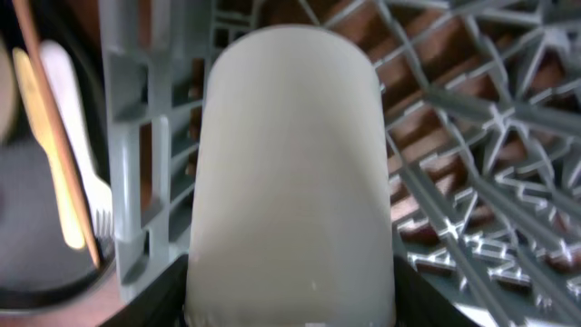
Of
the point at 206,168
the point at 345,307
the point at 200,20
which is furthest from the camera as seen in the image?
the point at 200,20

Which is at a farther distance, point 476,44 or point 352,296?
point 476,44

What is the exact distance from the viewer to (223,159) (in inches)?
3.26

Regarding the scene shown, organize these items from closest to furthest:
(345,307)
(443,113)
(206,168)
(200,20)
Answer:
1. (345,307)
2. (206,168)
3. (200,20)
4. (443,113)

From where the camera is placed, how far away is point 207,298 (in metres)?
0.070

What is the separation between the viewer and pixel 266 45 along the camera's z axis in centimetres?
9.3

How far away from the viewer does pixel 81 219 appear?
0.877ft

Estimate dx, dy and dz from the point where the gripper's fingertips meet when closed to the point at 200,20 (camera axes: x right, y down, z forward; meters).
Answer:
(-0.053, -0.122, 0.084)

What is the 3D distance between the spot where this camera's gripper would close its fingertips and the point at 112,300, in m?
0.311

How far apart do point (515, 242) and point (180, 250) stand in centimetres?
21.9

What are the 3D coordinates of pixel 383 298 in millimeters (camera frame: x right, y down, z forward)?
(24, 34, 73)

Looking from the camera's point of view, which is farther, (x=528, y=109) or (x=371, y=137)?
(x=528, y=109)

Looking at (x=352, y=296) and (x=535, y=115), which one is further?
(x=535, y=115)

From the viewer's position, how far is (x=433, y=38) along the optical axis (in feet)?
0.616

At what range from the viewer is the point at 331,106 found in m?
0.086

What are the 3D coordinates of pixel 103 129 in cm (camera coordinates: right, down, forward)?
(-15.2, -2.7, 24.1)

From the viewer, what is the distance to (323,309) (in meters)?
0.065

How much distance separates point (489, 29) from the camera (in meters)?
0.182

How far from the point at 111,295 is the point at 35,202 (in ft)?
0.399

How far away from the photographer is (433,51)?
0.625ft

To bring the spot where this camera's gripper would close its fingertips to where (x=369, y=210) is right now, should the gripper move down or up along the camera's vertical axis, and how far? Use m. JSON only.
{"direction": "up", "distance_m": 0.022}

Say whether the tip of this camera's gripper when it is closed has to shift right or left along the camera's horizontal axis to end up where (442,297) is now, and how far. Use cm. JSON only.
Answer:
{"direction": "right", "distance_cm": 3.5}

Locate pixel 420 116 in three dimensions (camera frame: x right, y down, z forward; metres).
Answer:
(0.094, -0.032, 0.207)

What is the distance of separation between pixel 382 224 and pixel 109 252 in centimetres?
29.2

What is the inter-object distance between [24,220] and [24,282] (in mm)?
82

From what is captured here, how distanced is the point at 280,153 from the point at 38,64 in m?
0.247
